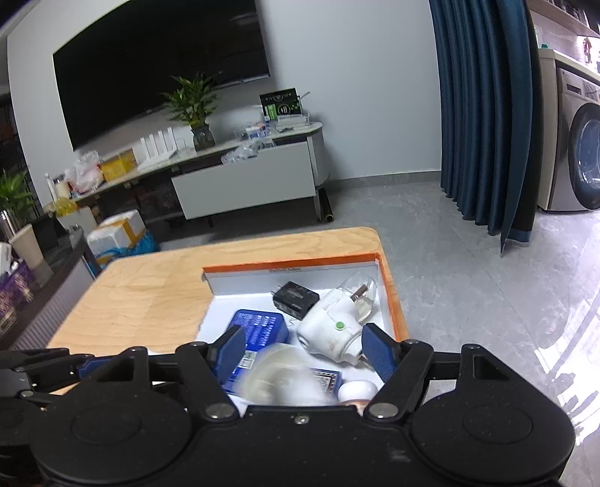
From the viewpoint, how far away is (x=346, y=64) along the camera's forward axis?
1.166 meters

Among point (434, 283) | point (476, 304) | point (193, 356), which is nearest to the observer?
point (193, 356)

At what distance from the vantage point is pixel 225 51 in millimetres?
1080

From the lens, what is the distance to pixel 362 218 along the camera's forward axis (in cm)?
130.5

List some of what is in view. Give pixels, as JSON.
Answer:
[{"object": "white lamp socket", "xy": [284, 380]}]

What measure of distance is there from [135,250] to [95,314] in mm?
926

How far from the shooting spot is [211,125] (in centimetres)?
138.9

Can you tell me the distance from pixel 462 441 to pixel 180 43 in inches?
66.31

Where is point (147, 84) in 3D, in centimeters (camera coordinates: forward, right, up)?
(114.0, -85.6, 99.7)

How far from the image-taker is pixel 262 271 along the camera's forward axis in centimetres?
35.0

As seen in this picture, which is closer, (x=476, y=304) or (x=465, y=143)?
(x=476, y=304)

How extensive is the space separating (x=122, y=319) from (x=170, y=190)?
109.0cm

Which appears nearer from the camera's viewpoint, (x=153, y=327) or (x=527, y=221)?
(x=153, y=327)

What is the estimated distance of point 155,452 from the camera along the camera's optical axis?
3.9 centimetres

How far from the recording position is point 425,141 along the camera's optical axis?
1385mm

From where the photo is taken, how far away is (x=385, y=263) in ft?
1.122

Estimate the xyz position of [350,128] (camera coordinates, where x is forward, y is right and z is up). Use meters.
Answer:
(1.391, 0.271, 0.742)

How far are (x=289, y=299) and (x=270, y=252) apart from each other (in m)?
0.152
